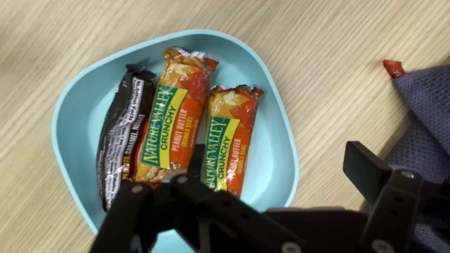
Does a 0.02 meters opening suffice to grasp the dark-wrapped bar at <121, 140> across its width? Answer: no
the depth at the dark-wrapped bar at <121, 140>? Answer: 0.209 meters
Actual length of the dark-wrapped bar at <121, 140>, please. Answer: 0.118 meters
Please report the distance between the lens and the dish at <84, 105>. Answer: 0.214 meters
